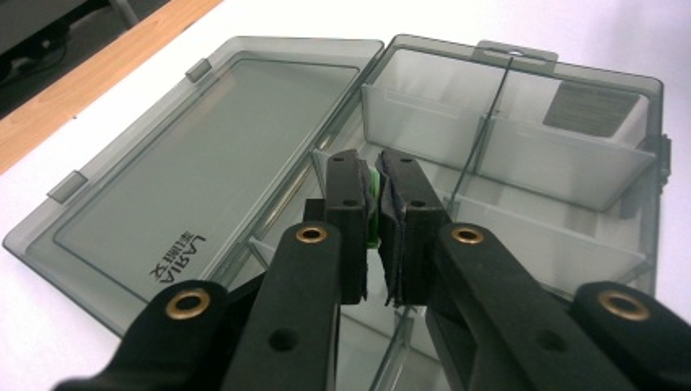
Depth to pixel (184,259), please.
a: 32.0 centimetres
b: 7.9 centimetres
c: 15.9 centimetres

c: 15.9 centimetres

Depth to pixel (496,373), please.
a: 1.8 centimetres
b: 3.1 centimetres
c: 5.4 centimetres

c: 5.4 centimetres

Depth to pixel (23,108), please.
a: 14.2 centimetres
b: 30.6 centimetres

b: 30.6 centimetres

